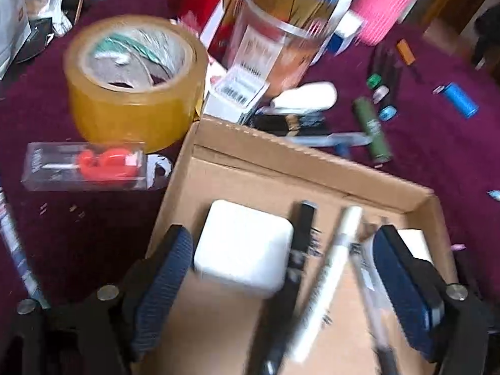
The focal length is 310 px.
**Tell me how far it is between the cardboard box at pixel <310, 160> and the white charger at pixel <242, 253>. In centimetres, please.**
About 8.4 cm

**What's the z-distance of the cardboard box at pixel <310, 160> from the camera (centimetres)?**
About 21.5 cm

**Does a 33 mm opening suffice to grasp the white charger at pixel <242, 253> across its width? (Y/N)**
N

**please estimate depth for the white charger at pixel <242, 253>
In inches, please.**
About 6.3 in

